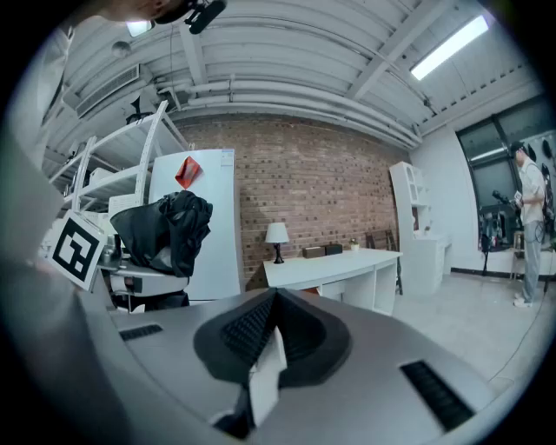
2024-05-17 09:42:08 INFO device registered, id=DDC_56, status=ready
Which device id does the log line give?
DDC_56
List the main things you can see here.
Lamp, white desk, white shelves, black fabric, black-and-white marker, person, gripper
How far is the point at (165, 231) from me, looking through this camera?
approximately 0.15 meters
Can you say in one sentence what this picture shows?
It is a wide fisheye view of an indoor room with a brick wall, a white desk with a lamp, black fabric draped on the left, and a person standing at the right.
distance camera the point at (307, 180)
approximately 1.40 meters
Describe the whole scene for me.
The view looks past a dark gripper into a room with a brick wall and a white ceiling with exposed pipes and beams. A white desk with a lamp stands against the bricks, with a tall white shelf unit to its right. A person in light clothing stands near the windows at the right, and black fabric and a square black-and-white marker are on the left.
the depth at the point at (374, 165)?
approximately 1.67 meters
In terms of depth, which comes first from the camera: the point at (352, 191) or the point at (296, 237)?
the point at (296, 237)
